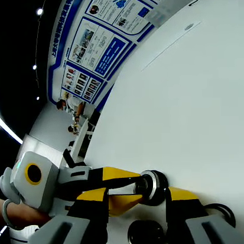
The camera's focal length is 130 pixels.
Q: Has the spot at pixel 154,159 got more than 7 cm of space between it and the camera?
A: yep
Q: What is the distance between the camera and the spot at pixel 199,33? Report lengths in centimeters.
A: The spot at pixel 199,33 sits about 20 cm away.
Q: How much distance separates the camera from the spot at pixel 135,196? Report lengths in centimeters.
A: 12 cm, roughly.
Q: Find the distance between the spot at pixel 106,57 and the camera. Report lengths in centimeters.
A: 226 cm from the camera.
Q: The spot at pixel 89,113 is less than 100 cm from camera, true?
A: nope
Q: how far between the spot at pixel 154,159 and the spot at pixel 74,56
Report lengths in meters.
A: Approximately 2.88 m.
